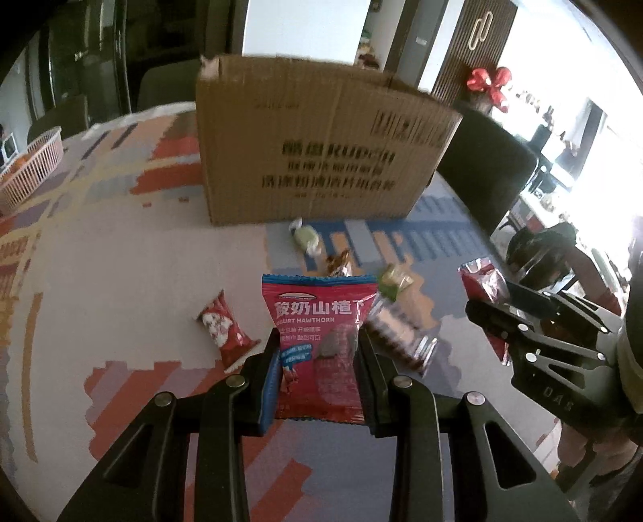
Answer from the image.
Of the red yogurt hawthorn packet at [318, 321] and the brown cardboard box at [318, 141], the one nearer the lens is the red yogurt hawthorn packet.
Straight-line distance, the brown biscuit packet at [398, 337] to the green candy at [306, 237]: 12.5 centimeters.
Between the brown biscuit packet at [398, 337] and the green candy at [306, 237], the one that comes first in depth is the brown biscuit packet.
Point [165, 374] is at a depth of 15.0 centimeters.
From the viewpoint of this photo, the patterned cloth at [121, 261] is 19.2 centimeters away.
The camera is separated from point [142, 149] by 30.9 centimeters.
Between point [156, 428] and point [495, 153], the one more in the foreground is point [156, 428].
